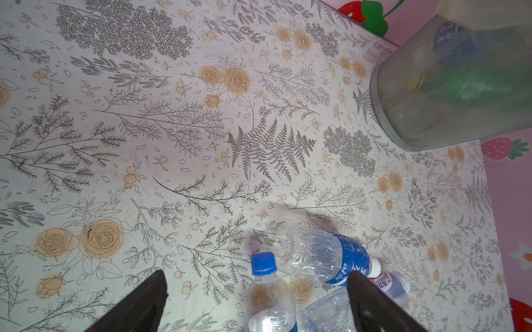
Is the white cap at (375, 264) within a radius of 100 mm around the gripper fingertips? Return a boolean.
false

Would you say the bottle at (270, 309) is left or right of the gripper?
Right, that's it.

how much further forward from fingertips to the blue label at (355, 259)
Around 10.1 cm to go.

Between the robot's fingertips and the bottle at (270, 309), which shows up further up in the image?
In the image, the robot's fingertips appear further up.

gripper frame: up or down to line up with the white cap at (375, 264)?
For pointing at the white cap at (375, 264), the required vertical shift in the gripper's frame is down.

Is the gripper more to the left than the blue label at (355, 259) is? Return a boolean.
true

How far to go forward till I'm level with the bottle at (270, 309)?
6.0 cm ahead.

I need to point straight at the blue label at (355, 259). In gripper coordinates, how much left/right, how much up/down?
The gripper should go 12.1 cm right and 11.1 cm down.

